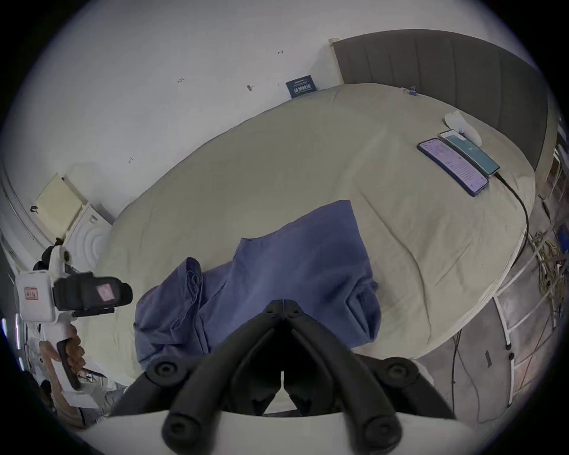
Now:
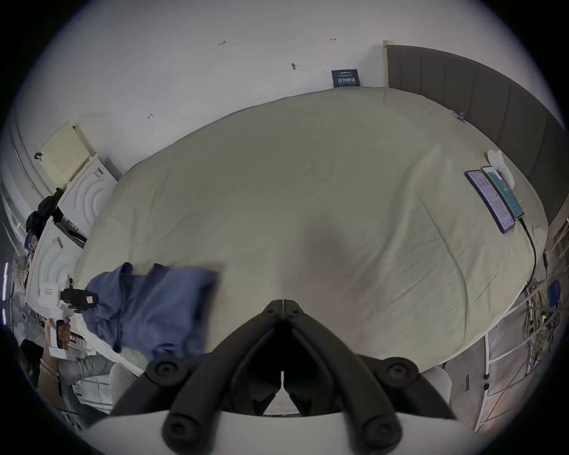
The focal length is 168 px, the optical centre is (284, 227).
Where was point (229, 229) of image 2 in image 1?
[195, 251]
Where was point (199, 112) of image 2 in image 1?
[174, 148]
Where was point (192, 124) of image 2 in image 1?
[170, 161]
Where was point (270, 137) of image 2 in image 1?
[229, 163]
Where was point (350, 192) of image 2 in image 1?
[287, 199]
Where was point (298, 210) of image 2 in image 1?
[243, 225]
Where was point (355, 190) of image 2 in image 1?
[292, 196]
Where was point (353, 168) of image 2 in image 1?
[292, 176]
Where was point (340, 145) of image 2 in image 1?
[284, 155]
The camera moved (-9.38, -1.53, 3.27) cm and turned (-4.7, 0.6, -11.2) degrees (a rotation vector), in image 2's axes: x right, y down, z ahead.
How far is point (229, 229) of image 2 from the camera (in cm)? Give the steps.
Same point in image 1: (195, 251)
Lens distortion: too large to triangulate
Depth by eye ≈ 27.2 cm
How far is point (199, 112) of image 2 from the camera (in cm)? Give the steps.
Same point in image 1: (174, 148)
Lens distortion: too large to triangulate
Depth by eye ≈ 80.9 cm
